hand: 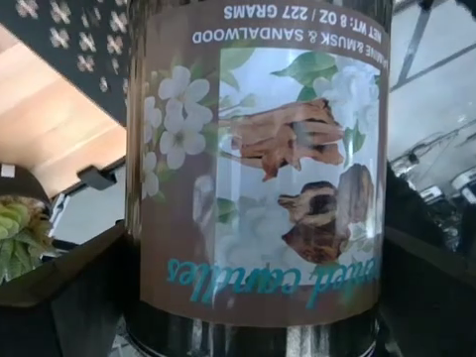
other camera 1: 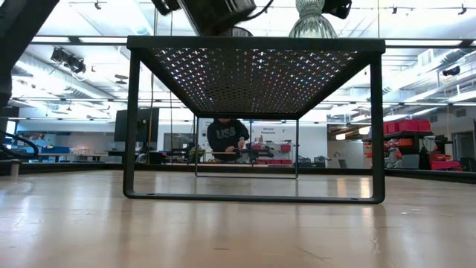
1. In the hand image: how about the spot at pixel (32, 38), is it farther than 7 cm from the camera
Yes.
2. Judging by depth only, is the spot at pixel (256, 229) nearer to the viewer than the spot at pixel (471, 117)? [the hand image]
Yes.
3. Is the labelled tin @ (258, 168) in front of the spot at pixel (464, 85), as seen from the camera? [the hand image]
Yes.
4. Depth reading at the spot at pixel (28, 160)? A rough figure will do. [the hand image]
36 cm.
